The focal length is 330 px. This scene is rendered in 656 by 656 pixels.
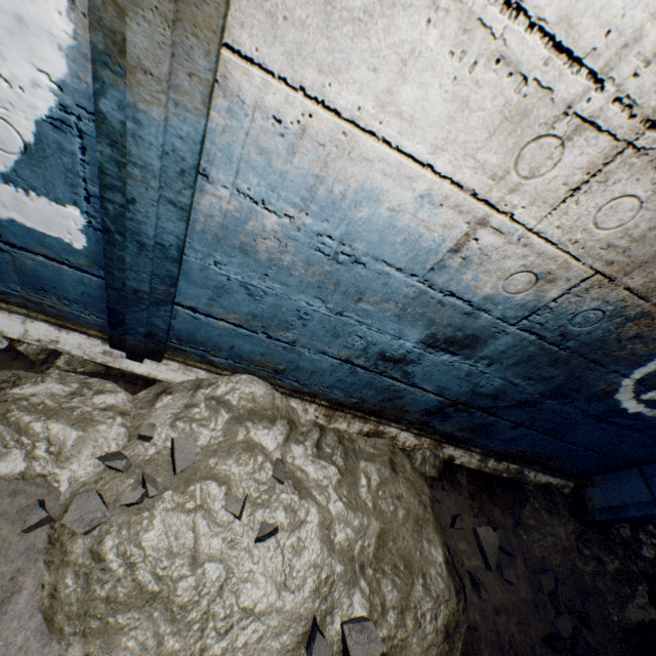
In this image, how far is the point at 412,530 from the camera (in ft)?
6.27

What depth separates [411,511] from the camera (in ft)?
6.46

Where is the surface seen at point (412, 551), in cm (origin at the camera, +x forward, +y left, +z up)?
(185, -48, -127)

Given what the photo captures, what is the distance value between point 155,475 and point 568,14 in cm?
198

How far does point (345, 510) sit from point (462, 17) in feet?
6.43

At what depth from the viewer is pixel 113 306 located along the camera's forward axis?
144cm

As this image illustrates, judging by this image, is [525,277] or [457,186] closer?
[457,186]

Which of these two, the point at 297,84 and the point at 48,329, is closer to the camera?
the point at 297,84

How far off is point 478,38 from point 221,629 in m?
2.09

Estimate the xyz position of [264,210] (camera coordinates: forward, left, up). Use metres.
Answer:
(1.05, 0.20, 0.38)

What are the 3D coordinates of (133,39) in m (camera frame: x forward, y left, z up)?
(0.69, 0.41, 0.61)

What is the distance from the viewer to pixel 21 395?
1.45m

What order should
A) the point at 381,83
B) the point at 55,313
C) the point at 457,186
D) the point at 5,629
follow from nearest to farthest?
the point at 381,83, the point at 457,186, the point at 5,629, the point at 55,313

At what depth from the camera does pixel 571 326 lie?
1341mm

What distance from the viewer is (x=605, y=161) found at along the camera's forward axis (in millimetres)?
856

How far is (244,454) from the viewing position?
5.57 ft

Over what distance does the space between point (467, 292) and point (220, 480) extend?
1.44m

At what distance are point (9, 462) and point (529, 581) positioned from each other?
301cm

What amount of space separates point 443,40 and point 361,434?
198cm

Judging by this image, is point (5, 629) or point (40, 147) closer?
point (40, 147)

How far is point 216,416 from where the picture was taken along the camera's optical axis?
1.75 metres

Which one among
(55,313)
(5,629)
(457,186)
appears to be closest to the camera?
(457,186)

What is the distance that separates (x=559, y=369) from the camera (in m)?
1.58
